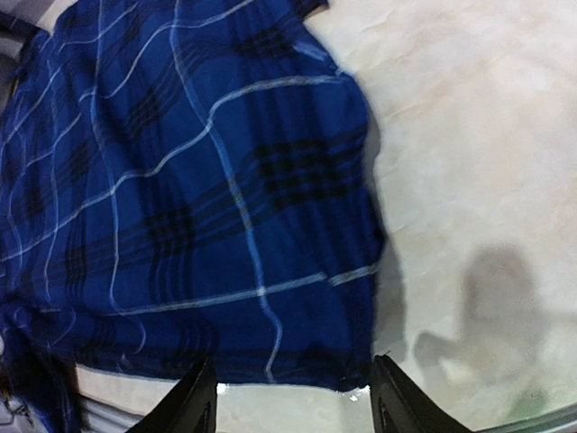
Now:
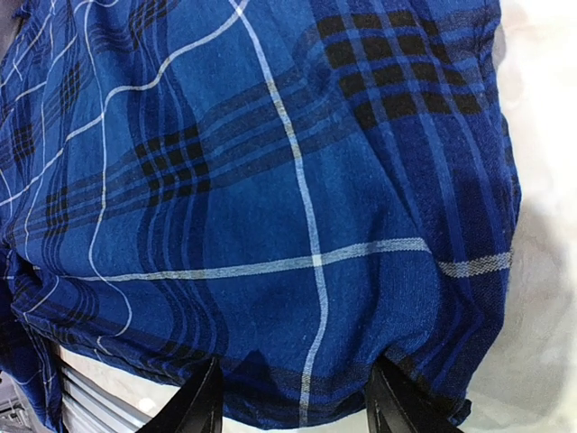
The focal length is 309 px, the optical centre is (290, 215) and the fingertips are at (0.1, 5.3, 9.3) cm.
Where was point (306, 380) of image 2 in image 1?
[274, 355]
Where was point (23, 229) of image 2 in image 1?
[42, 278]
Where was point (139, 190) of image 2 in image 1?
[146, 250]
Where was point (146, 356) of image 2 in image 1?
[163, 362]
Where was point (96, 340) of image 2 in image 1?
[118, 357]
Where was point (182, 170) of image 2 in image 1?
[177, 236]
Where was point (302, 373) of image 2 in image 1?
[272, 352]
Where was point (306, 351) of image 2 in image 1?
[271, 342]
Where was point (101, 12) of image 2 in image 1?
[103, 104]
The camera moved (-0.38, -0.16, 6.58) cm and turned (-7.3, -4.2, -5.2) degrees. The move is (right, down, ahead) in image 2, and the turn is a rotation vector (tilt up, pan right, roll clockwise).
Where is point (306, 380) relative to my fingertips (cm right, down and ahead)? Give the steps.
Same point in image 1: (274, 355)
Lens distortion: large, but it mostly cancels out here
Corrected for the turn = (274, 355) rotated by (7.3, 4.2, 5.2) degrees = (287, 309)
Disparity in y = 309 − 380 = -71 px
Pixels from centre = 309 − 215 = 94 px
Depth = (focal length × move down − pixels from centre × move ahead) / disparity = (309 × (-0.16) − 94 × 6.58) / (-71) = (-49.44 − 618.52) / (-71) = -667.96 / (-71) = 9.4 cm
Right of the camera ≈ 0.6 cm
Down from the camera ≈ 5.6 cm
Offset = (right, down, depth) − fingertips = (0.6, 5.6, 9.4) − (0.1, 5.3, 9.3) = (0.5, 0.3, 0.1) cm
Between the fingers? yes
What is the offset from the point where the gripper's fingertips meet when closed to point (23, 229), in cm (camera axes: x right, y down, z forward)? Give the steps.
Same point in image 1: (42, 278)
Lens distortion: too large to triangulate
Depth by eye ≈ 20.5 cm
Right of the camera ≈ -24.0 cm
Down from the camera ≈ 1.3 cm
Offset = (right, down, depth) − fingertips = (-24.0, 1.3, 20.5) − (0.1, 5.3, 9.3) = (-24.1, -4.0, 11.2) cm
Between the fingers? no
